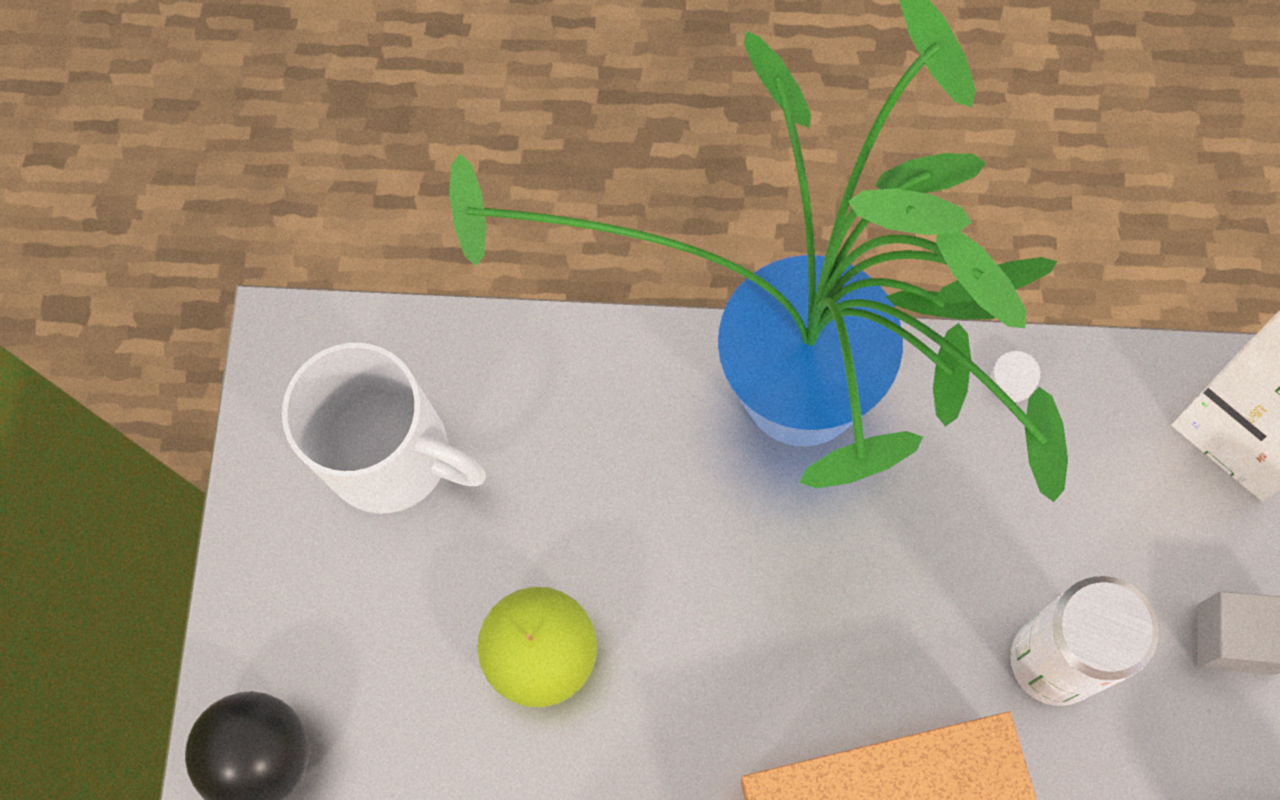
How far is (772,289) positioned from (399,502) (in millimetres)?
282

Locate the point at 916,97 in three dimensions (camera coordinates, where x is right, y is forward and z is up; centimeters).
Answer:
(35.4, 203.5, 38.7)

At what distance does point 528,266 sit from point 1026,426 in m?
1.371

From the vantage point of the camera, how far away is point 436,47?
82.39 inches

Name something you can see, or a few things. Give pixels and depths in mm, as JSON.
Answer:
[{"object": "can", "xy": [1085, 641], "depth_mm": 800}, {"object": "block", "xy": [1239, 633], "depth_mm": 883}]

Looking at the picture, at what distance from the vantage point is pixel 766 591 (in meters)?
0.951

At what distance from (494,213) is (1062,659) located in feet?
1.190

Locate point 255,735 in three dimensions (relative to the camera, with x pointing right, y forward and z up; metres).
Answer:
(-0.212, 0.878, -0.185)

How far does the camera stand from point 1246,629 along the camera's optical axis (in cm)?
88.3

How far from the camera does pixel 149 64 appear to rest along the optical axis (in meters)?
2.109

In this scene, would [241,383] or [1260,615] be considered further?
[241,383]

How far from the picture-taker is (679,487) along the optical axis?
97.2 centimetres

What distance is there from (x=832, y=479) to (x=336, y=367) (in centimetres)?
37.9

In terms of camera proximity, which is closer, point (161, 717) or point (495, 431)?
point (495, 431)

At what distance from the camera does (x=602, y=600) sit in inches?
37.57

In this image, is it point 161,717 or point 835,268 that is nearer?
point 835,268

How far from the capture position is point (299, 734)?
89.9cm

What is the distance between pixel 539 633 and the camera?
2.911ft
